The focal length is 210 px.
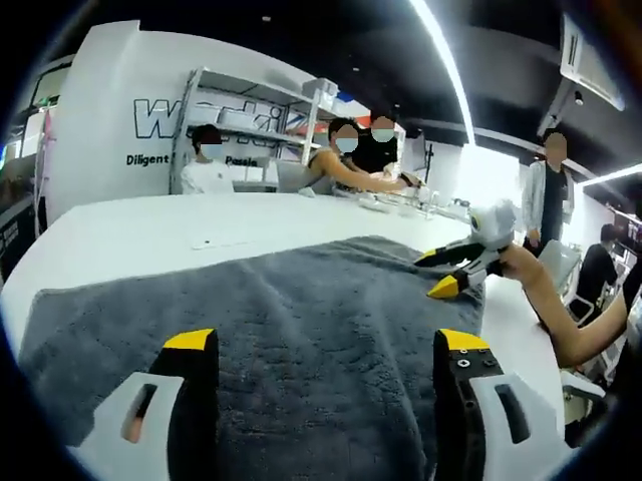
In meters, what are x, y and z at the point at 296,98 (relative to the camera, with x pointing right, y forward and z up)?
(-0.349, 2.201, 1.756)

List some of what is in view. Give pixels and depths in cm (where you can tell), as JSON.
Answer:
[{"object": "dark grey plush towel", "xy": [302, 312], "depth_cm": 20.7}, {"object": "round white table", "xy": [130, 235]}]

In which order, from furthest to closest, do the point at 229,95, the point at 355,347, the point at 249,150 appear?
the point at 249,150 → the point at 229,95 → the point at 355,347

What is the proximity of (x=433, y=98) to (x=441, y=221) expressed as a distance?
3478 mm

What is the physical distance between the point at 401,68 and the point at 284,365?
3.669 m

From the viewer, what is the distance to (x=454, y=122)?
3.847 meters

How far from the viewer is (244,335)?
6.28 inches

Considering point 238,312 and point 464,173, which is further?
point 464,173

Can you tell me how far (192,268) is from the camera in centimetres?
25.1

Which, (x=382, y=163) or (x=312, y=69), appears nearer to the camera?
(x=382, y=163)

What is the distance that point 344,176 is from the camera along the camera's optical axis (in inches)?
51.67

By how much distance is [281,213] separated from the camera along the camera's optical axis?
2.133 ft

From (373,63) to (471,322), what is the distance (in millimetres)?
3463

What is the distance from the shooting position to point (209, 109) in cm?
167.5

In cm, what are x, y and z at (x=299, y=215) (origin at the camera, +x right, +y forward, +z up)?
(-8.0, 67.0, 7.7)

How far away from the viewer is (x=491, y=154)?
391.2 cm

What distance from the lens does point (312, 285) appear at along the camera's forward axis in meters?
0.262

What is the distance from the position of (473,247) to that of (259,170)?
8.153 ft
